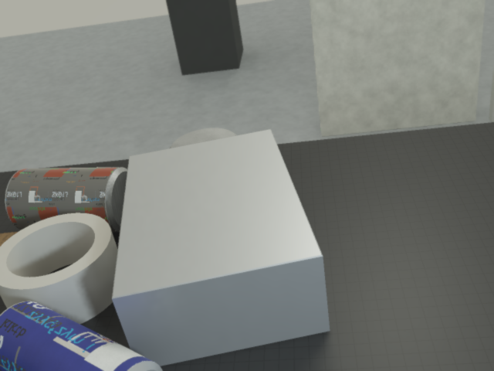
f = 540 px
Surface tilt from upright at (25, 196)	39°
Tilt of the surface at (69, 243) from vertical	0°
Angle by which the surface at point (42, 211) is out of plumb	12°
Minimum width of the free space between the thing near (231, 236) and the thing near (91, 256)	17 mm
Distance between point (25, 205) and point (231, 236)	256 mm
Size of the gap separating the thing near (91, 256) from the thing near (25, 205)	12 mm
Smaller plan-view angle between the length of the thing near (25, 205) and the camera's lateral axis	13°
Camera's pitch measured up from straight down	59°
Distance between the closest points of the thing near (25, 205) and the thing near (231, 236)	7 mm
